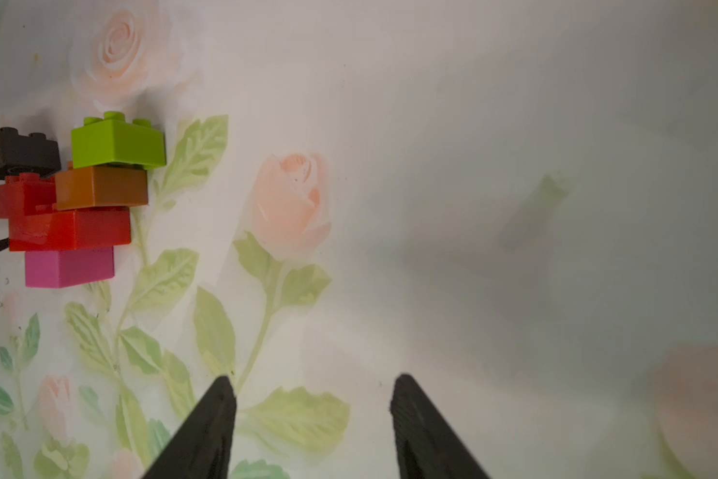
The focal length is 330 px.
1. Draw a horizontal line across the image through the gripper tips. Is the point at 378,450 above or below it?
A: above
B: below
B
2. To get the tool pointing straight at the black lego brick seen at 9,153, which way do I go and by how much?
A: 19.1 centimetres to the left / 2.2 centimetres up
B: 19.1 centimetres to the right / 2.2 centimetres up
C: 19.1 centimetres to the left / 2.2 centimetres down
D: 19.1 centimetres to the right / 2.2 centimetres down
A
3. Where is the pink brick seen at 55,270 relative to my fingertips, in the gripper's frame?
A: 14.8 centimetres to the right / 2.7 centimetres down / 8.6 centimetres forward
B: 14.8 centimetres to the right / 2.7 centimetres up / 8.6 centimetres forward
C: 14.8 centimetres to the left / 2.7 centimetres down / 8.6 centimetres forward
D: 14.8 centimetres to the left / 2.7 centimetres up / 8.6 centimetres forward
C
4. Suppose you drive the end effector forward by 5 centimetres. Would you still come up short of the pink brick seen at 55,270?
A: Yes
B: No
A
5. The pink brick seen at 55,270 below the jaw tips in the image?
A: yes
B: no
B
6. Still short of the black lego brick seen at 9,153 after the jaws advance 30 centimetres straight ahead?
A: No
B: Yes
A
